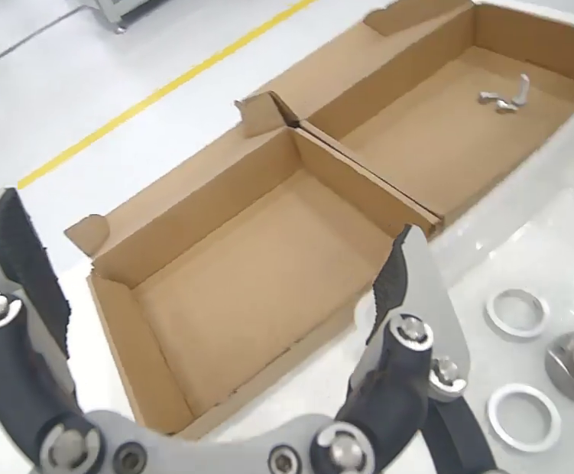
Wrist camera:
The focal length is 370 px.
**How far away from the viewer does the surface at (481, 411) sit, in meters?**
0.336 meters

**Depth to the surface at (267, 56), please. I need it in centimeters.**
194.4 centimeters

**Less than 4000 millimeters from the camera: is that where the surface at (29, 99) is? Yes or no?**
yes

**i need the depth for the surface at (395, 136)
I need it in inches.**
20.3 inches

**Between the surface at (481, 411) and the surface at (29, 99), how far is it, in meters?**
3.073 meters

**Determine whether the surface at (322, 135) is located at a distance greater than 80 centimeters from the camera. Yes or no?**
no

